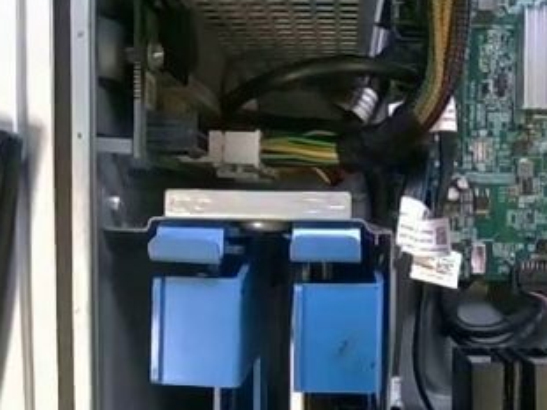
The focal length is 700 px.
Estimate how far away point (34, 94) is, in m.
0.328
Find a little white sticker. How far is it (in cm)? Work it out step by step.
Pixel: (428, 270)
Opposite edges: (410, 270), (459, 270)
Size in the image = 459 - 410 = 49 px
Actual size ≈ 1.8 cm
Depth = focal length * actual size / size in the image = 700 * 1.8 / 49 = 25.7 cm
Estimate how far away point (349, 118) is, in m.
0.302
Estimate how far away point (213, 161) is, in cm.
21.7
